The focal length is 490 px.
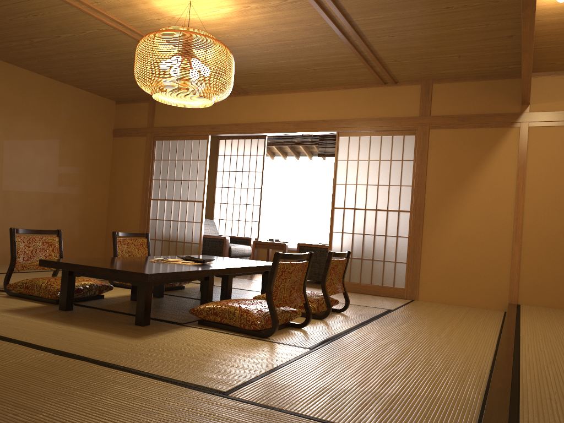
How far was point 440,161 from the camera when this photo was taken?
5450 millimetres

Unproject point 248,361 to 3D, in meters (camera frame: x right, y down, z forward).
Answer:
(-0.17, 0.72, 2.51)

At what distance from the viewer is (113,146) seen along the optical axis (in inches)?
300

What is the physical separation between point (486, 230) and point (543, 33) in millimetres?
2004

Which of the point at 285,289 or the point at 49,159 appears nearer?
the point at 285,289

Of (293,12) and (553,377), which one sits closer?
(553,377)

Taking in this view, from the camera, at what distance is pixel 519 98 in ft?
16.8

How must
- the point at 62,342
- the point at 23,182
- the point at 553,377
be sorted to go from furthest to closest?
1. the point at 23,182
2. the point at 62,342
3. the point at 553,377

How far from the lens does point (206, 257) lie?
16.0 ft

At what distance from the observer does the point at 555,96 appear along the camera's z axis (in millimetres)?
4984

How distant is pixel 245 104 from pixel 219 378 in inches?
196

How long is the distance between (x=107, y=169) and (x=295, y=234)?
7899 mm

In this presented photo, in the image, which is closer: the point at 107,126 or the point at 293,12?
the point at 293,12

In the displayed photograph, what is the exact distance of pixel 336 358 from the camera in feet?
8.83

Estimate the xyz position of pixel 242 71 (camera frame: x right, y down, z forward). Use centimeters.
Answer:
(-47, -175, 571)

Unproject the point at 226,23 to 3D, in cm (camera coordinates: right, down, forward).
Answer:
(-50, -178, 440)

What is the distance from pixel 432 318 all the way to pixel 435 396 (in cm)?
224

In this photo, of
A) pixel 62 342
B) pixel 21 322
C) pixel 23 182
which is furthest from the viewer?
pixel 23 182

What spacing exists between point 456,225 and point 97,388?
171 inches

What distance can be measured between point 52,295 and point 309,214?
36.8 ft

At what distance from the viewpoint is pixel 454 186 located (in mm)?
5372

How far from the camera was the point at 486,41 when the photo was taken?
4364mm

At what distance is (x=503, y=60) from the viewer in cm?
479
